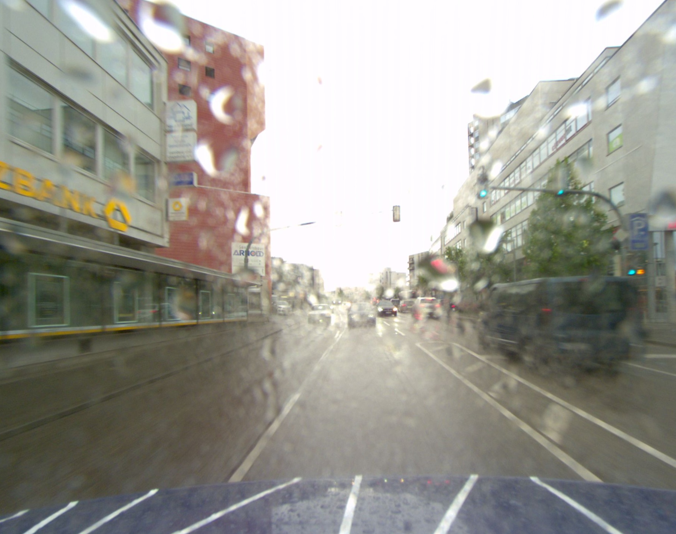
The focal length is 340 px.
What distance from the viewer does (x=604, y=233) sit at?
76.3 ft

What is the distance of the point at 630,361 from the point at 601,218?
24.7 meters

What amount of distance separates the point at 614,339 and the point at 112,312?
13.7 metres

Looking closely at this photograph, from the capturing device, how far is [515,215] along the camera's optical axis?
42542 mm

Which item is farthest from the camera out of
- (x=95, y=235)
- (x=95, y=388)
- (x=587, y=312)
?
(x=95, y=235)

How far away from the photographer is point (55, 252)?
318 inches

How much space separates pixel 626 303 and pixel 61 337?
38.5 feet

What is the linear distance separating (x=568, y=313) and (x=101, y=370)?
10.4 metres

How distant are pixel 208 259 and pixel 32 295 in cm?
2310

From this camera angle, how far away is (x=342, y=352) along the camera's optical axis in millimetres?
10878

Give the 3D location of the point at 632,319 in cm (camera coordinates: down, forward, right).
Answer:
(83, 504, 468)

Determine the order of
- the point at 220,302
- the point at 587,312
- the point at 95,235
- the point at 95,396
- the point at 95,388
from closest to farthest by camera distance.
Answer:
1. the point at 587,312
2. the point at 95,396
3. the point at 95,388
4. the point at 95,235
5. the point at 220,302

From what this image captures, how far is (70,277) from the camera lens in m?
10.4

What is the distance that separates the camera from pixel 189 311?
16.5 m

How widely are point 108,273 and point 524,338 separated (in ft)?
38.8

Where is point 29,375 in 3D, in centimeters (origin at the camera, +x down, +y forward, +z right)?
(239, 765, -665)

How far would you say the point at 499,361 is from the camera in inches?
322

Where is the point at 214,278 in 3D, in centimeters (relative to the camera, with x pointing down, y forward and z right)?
(57, 1517, -526)

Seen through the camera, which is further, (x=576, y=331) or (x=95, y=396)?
(x=95, y=396)

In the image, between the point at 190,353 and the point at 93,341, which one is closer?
the point at 93,341

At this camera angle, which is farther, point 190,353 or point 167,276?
point 167,276

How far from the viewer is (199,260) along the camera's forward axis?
3069cm

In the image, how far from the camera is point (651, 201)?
21573 mm
